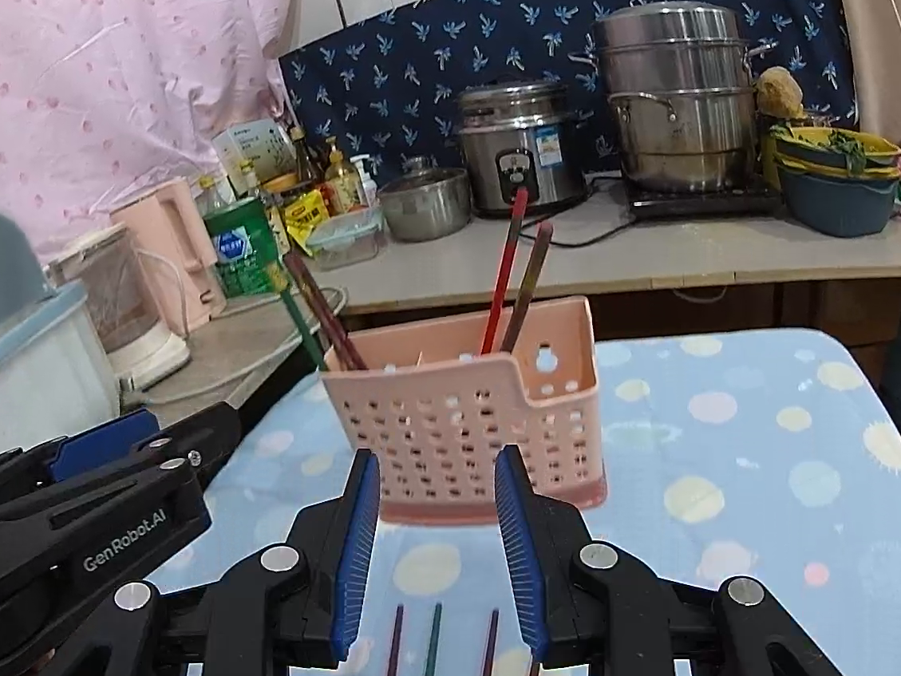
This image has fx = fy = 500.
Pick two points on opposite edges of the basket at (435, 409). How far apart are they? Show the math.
True span ≈ 17.6 cm
Opposite edges: (350, 438), (598, 399)
Span in the image = √((598 - 350)² + (438 - 399)²) = 251 px
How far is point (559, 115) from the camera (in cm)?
85.2
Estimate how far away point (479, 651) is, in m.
0.27
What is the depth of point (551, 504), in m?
0.10
